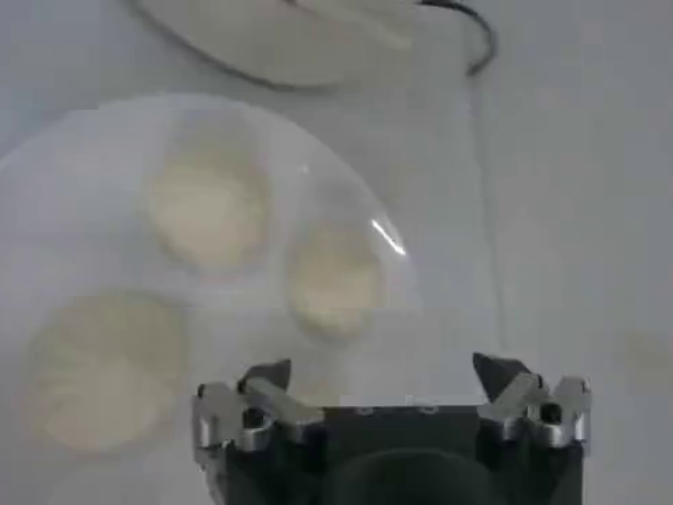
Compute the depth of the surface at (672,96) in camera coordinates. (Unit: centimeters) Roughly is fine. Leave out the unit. 58
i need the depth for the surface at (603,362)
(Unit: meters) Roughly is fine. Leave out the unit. 0.41
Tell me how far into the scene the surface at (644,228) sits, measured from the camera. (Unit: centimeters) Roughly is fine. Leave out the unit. 48
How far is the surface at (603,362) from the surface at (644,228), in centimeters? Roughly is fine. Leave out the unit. 17
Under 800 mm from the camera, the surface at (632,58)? Yes.
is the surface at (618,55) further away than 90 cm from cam No.
